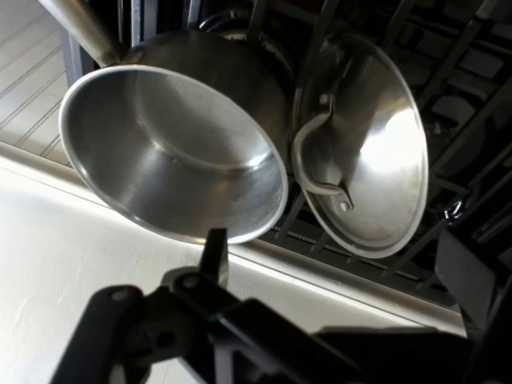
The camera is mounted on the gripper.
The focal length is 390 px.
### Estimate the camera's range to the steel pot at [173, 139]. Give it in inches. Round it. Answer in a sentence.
The distance from the camera to the steel pot at [173, 139] is 17 inches.

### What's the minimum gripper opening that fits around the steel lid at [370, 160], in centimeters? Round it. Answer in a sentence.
A grasp on the steel lid at [370, 160] requires a jaw opening of about 11 centimeters.

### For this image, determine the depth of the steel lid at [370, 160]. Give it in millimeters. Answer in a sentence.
The estimated depth of the steel lid at [370, 160] from the camera is 304 millimeters.

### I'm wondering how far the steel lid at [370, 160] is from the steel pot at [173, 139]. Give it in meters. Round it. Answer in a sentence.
The straight-line distance between the steel pot at [173, 139] and the steel lid at [370, 160] is 0.22 meters.

